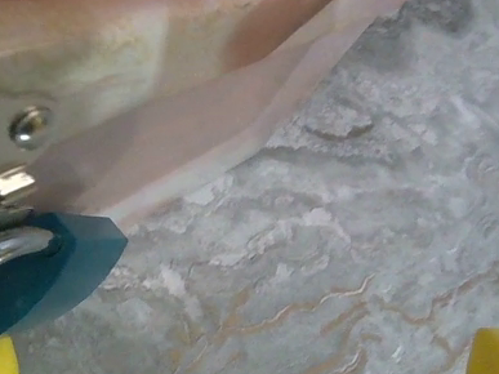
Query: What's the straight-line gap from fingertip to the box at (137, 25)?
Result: 0.061 m
